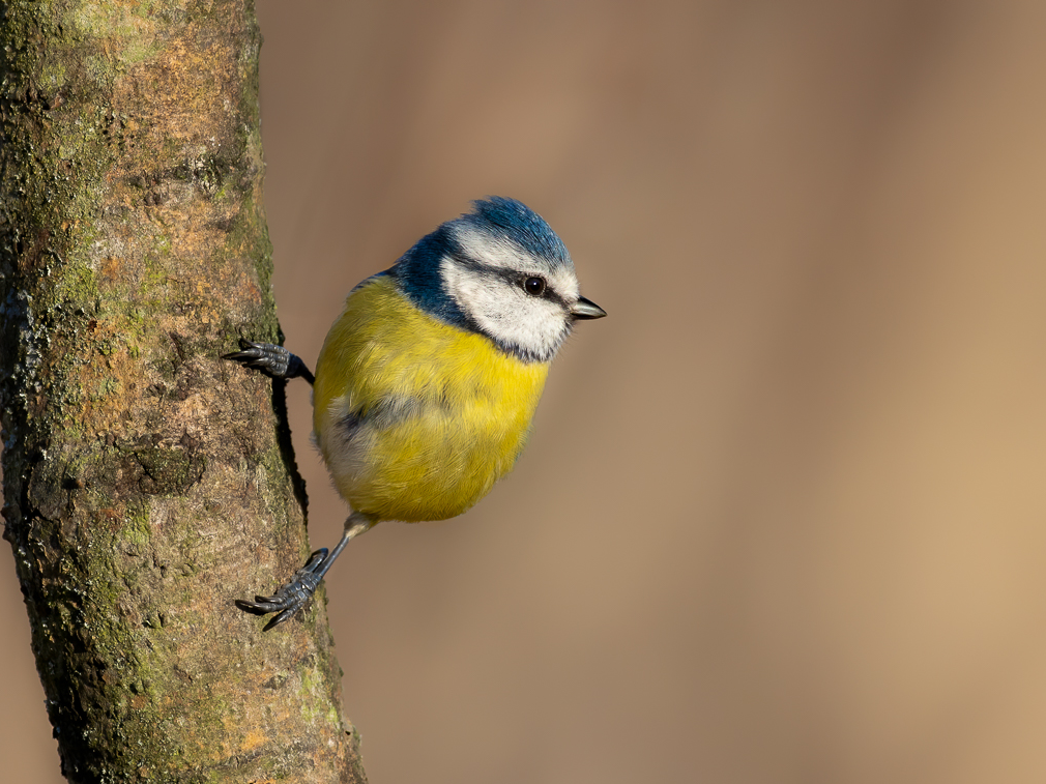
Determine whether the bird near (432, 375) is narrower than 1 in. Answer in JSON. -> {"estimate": false}
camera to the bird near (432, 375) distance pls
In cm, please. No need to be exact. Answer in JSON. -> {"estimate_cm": 22}
